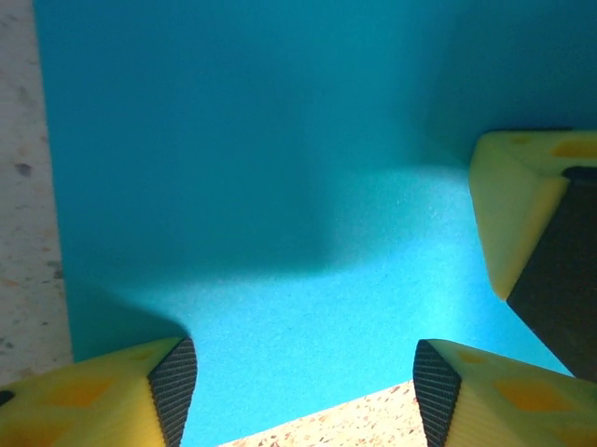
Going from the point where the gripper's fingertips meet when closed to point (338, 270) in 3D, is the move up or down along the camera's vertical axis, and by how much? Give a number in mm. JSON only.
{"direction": "up", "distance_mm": 21}

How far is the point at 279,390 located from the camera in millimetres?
115

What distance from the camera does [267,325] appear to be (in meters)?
0.102

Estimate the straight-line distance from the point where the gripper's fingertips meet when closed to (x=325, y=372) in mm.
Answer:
34

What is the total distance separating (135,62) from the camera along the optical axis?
63 millimetres

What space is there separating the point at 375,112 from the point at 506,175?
33 mm

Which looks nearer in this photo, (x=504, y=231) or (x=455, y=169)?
(x=504, y=231)

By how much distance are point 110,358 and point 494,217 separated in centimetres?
9.2

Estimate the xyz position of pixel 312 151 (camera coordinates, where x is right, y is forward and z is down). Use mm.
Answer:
(3, 86, -17)

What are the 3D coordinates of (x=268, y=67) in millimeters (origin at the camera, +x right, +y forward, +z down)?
(-6, 73, -32)

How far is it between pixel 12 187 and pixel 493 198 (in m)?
0.099

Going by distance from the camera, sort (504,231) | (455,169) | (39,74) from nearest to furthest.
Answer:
(39,74)
(504,231)
(455,169)

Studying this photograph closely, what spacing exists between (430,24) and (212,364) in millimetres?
103

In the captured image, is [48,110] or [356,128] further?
[356,128]

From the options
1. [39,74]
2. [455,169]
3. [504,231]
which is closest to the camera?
[39,74]

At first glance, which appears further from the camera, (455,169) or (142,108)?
(455,169)

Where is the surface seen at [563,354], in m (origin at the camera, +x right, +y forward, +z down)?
(0.059, 0.079, 0.029)

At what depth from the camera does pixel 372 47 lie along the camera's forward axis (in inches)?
3.23

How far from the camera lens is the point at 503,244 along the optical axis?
3.22 inches

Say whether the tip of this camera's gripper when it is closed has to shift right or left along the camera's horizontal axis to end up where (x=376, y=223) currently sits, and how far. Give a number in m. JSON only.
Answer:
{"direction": "right", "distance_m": 0.021}

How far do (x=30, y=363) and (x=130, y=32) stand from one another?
70 millimetres

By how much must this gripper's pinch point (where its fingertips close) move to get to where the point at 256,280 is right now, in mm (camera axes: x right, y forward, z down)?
(-12, 1, -19)

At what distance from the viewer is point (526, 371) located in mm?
70

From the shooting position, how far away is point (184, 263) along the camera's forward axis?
8.3 centimetres

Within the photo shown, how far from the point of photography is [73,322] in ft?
0.253

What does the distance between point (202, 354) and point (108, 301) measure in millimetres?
30

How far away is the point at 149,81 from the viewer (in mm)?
65
